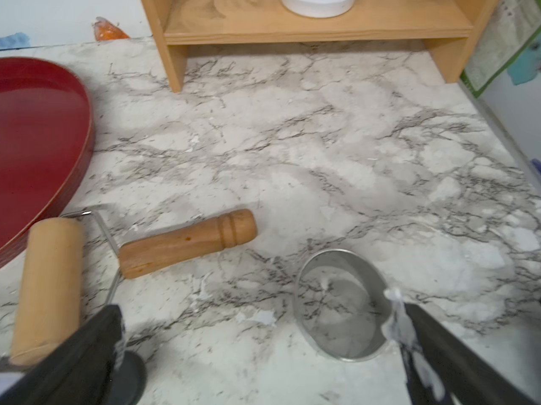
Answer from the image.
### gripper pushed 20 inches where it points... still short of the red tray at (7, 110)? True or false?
false

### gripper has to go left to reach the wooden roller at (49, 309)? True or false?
true

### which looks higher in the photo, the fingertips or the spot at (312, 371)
the fingertips

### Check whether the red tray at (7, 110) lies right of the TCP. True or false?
false

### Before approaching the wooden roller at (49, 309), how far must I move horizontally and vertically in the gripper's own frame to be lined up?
14.6 centimeters to the left and 9.0 centimeters down

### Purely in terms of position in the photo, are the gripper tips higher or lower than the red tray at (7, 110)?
lower

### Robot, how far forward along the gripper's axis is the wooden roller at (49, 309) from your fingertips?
approximately 7.3 centimeters

